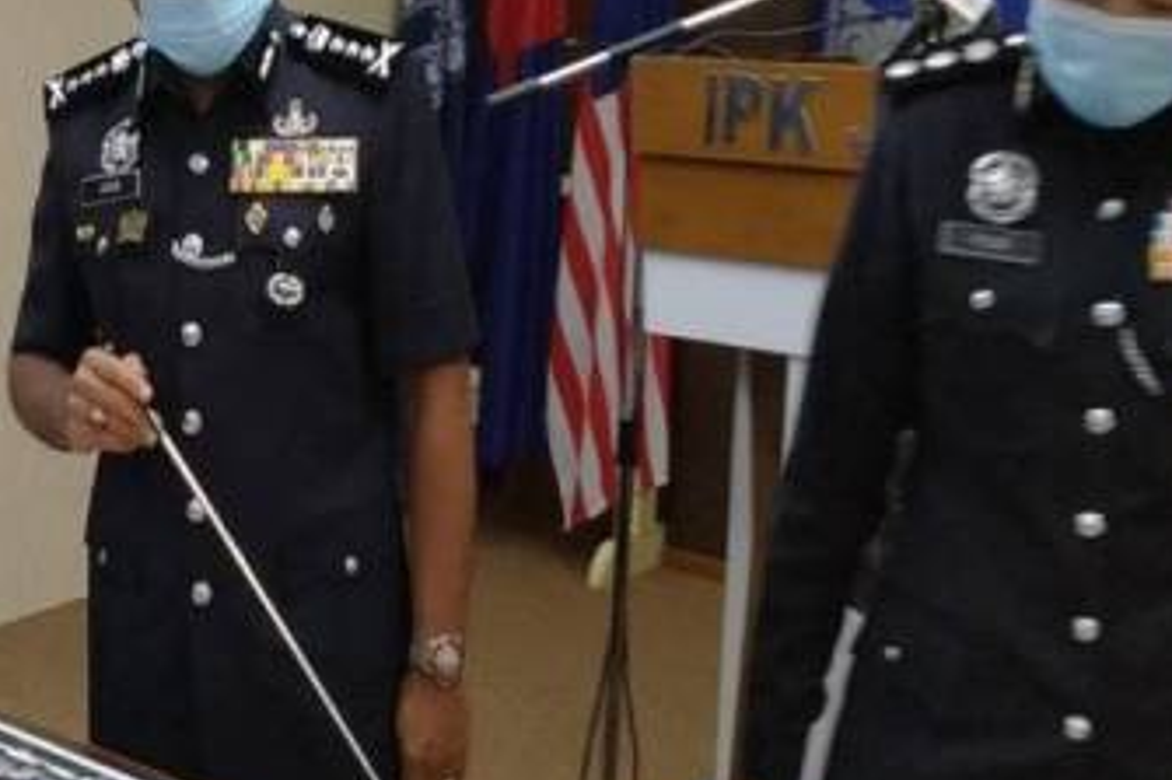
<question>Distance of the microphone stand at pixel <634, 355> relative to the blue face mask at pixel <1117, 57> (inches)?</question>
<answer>30.6</answer>
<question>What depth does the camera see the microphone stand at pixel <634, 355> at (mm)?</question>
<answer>2496</answer>
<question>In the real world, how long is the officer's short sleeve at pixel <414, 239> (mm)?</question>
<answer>284</answer>
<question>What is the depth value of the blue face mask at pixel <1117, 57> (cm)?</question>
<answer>179.1</answer>
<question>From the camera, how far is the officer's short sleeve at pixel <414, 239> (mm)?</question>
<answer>2225</answer>
